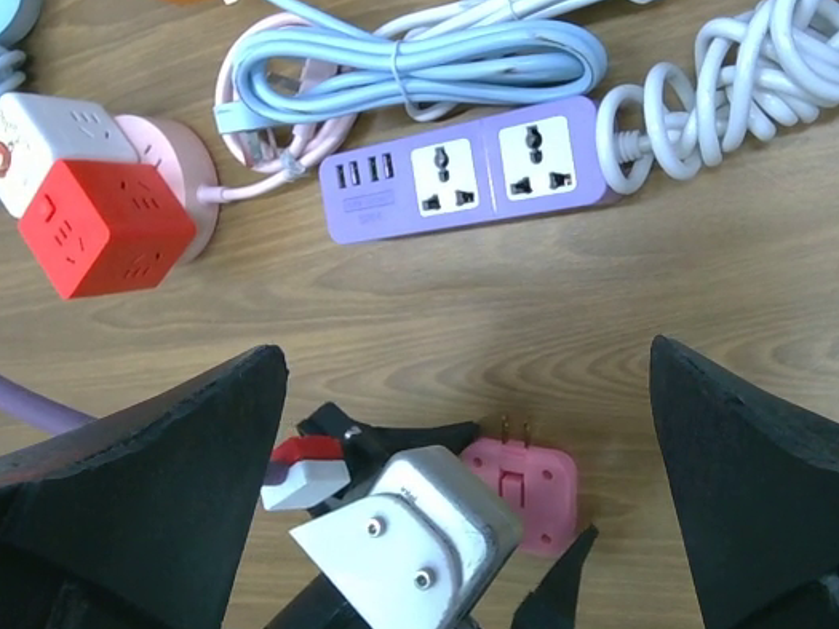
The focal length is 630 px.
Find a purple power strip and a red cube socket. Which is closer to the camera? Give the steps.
Purple power strip: pixel (524, 162), depth ≈ 29.0 cm
Red cube socket: pixel (106, 229), depth ≈ 33.3 cm
Depths: 29.0 < 33.3
Closer to the camera: purple power strip
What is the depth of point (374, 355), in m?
0.381
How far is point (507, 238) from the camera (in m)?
0.338
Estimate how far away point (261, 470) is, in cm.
13.7
